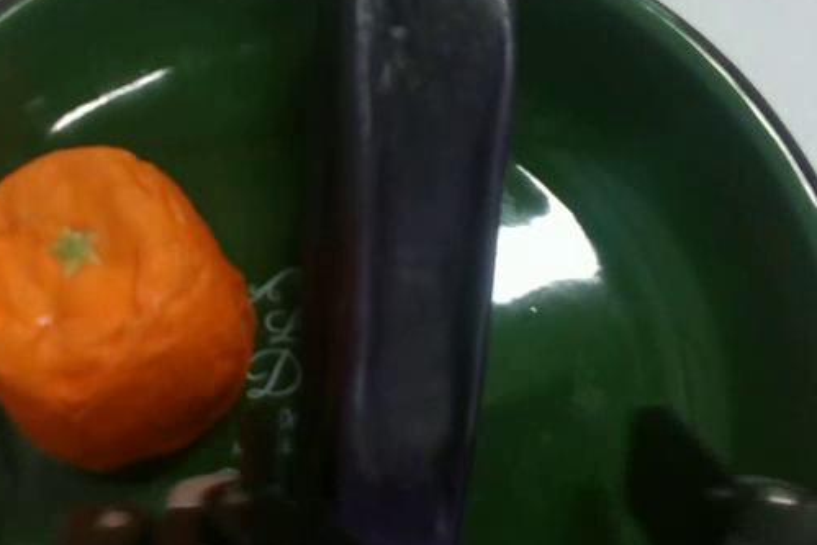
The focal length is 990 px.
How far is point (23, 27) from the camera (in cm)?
22.5
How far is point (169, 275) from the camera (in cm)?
18.6
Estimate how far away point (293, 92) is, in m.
0.240
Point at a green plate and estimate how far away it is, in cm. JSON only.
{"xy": [654, 347], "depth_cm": 22.2}
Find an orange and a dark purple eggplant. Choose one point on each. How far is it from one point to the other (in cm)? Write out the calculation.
Orange: at (95, 303), depth ≈ 18.2 cm
Dark purple eggplant: at (411, 216), depth ≈ 18.6 cm
Difference across the image ≈ 6.1 cm
Depth difference = 18.6 − 18.2 = 0.4 cm
Distance = √(difference across the image² + depth difference²) = √(6.1² + 0.4²) = 6.1 cm
